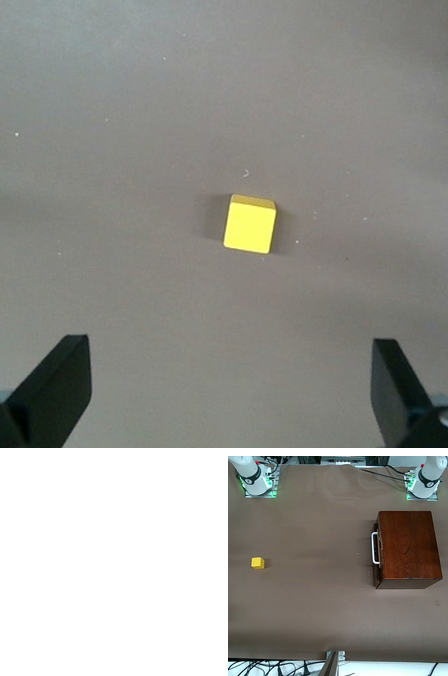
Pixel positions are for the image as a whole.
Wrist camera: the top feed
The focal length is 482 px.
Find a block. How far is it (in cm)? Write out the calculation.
Position in the image: (250, 224)
Edge pixels: (226, 220), (275, 228)
Span in the image = sqrt((275 - 226)^2 + (228 - 220)^2) = 50 px
Actual span: about 5.1 cm
Depth = focal length * actual span / span in the image = 482 * 5.1 / 50 = 49.2 cm
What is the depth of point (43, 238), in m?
0.566
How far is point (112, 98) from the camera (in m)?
0.542
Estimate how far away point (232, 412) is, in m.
0.597
